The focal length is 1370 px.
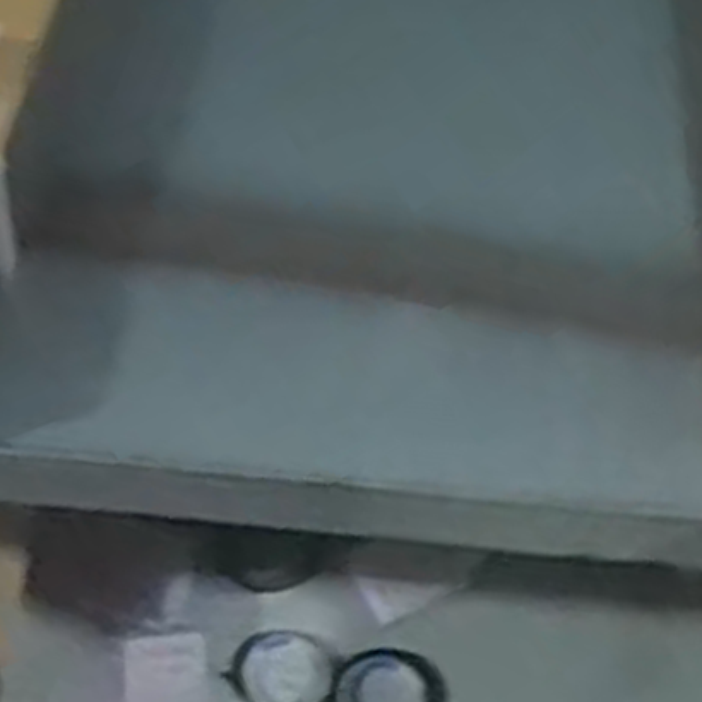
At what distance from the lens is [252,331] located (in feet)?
2.352

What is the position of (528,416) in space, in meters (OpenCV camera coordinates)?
(0.087, 0.032, 0.671)

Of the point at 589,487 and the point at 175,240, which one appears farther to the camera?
the point at 175,240

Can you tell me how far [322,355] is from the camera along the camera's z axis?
694 millimetres

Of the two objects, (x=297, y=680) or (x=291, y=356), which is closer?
(x=291, y=356)

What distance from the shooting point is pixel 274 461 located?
65.4 cm

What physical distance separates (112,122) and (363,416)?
0.217 metres

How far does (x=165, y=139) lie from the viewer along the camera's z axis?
761mm

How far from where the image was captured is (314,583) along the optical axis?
142.2 centimetres

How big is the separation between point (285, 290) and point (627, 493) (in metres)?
0.216

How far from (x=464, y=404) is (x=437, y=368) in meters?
0.024

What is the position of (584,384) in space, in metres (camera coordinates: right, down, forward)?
(0.118, 0.017, 0.691)

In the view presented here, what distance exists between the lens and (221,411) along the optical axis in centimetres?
67.2

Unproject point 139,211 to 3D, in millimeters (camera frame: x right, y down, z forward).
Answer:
(-117, -77, 757)

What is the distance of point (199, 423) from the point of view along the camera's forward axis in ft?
2.178

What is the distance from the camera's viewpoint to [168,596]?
1.416 m

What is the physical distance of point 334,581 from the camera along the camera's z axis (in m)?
1.421

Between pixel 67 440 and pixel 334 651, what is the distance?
0.767 m

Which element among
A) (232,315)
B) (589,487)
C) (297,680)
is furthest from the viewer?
(297,680)

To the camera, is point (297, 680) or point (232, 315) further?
point (297, 680)

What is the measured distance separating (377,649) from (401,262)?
702 mm

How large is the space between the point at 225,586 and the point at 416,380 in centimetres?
80.0

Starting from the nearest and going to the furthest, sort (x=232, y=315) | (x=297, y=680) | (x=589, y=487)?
(x=589, y=487) < (x=232, y=315) < (x=297, y=680)
